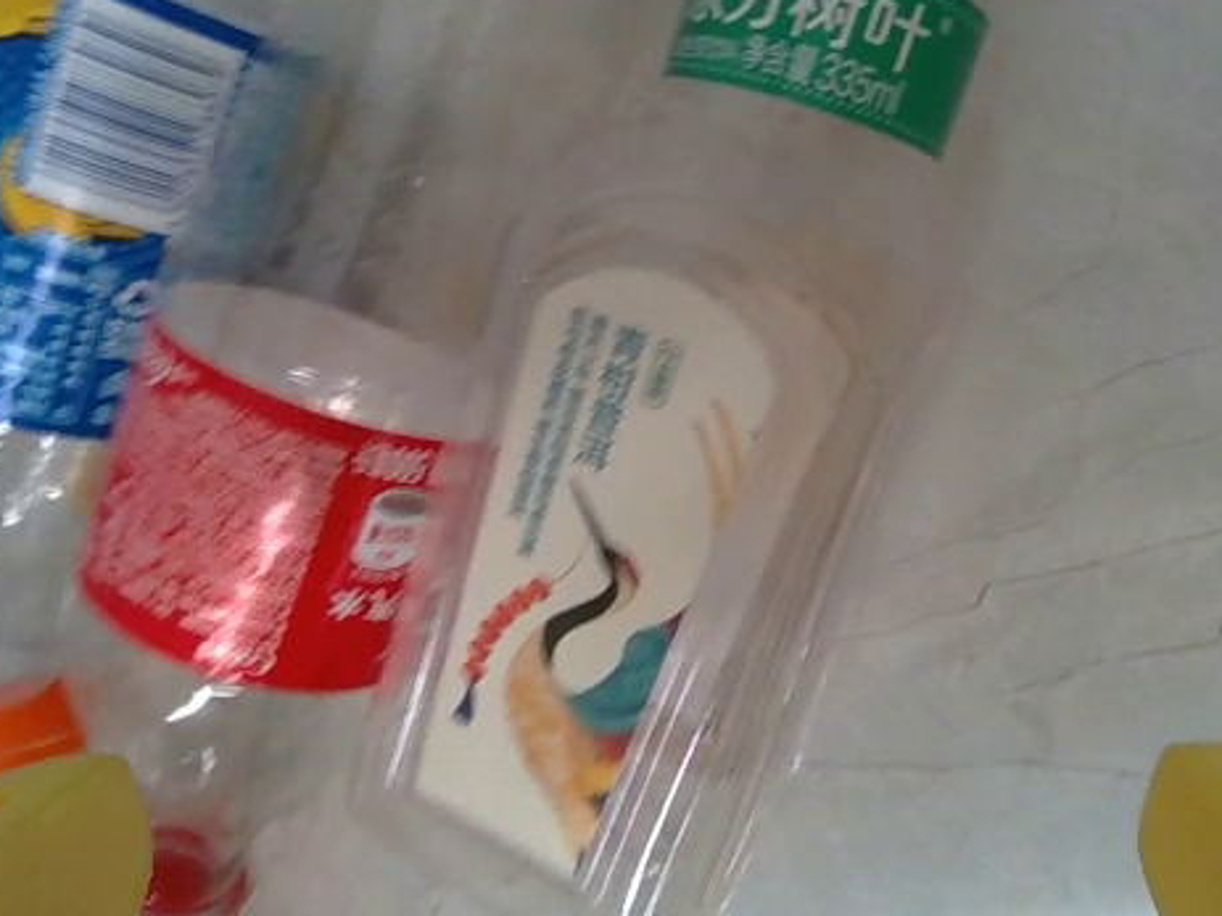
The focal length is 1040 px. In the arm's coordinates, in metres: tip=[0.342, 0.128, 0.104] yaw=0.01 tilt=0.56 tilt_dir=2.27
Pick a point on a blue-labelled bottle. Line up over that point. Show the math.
Blue-labelled bottle: pixel (56, 225)
Where the gripper would land: (752, 684)
Offset right in the image ≈ -0.113 m
Offset up in the image ≈ 0.064 m
Image right, in the arm's axes = (cos(yaw), sin(yaw)) = (cos(0.01), sin(0.01)) = (1.000, 0.010)
Image up, in the arm's axes = (-sin(yaw), cos(yaw)) = (-0.010, 1.000)
Move = offset right · image right + offset up · image up = -0.113 · (1.000, 0.010) + 0.064 · (-0.010, 1.000) = (-0.114, 0.063) m
Goal = tip + move = (0.342, 0.128) + (-0.114, 0.063) = (0.228, 0.191) m
Distance to move = √((-0.114)² + 0.063²) = 0.130 m
Lined up before moving (within 0.02 m)? 0.130 ≥ 0.02, so no
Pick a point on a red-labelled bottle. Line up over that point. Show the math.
Red-labelled bottle: pixel (267, 529)
Where the gripper would land: (752, 684)
Offset right in the image ≈ -0.070 m
Offset up in the image ≈ 0.018 m
Image right, in the arm's axes = (cos(yaw), sin(yaw)) = (cos(0.01), sin(0.01)) = (1.000, 0.010)
Image up, in the arm's axes = (-sin(yaw), cos(yaw)) = (-0.010, 1.000)
Move = offset right · image right + offset up · image up = -0.070 · (1.000, 0.010) + 0.018 · (-0.010, 1.000) = (-0.070, 0.017) m
Goal = tip + move = (0.342, 0.128) + (-0.070, 0.017) = (0.272, 0.145) m
Distance to move = √((-0.070)² + 0.017²) = 0.072 m
Lined up before moving (within 0.02 m)? 0.072 ≥ 0.02, so no
